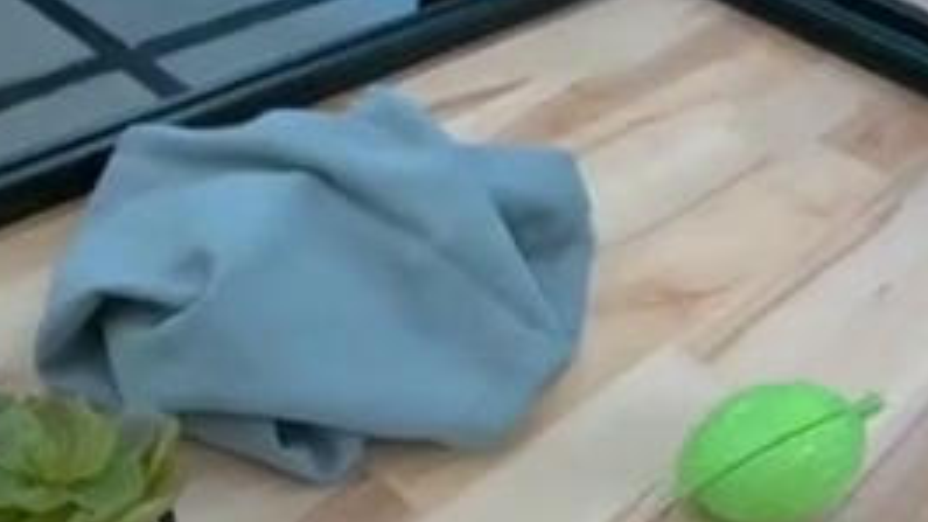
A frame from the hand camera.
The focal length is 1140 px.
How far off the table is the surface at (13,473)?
7.7 centimeters.
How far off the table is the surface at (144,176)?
3.5 centimeters.
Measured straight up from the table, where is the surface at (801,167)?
0.0 centimeters.
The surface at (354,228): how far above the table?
5.6 centimeters.
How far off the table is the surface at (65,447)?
7.9 centimeters.
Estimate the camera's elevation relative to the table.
29.9 centimeters.
